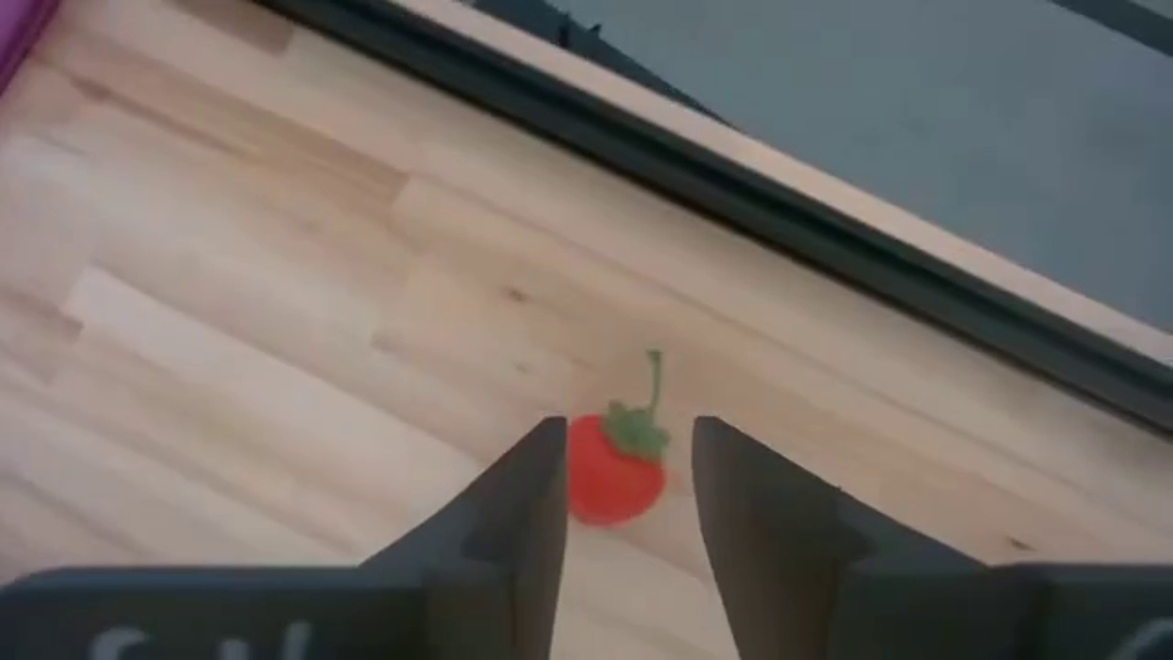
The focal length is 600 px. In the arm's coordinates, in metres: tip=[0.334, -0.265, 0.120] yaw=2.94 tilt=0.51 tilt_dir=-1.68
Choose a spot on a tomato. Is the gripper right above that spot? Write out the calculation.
Tomato: at (614, 470)
Spot straight below the gripper: (627, 426)
Gap right in the image ≈ -0.004 m
Gap up in the image ≈ -0.015 m
Image right, in the arm's axes = (cos(yaw), sin(yaw)) = (cos(2.94), sin(2.94)) = (-0.980, 0.200)
Image up, in the arm's axes = (-sin(yaw), cos(yaw)) = (-0.200, -0.980)
Move = gap right · image right + gap up · image up = -0.004 · (-0.980, 0.200) + (-0.015) · (-0.200, -0.980) = (0.007, 0.014) m
Goal = tip + move = (0.334, -0.265) + (0.007, 0.014) = (0.341, -0.251) m
Length of the move = √(0.007² + 0.014²) = 0.016 m
Lined up (within 0.02 m)? 0.016 < 0.02, so yes
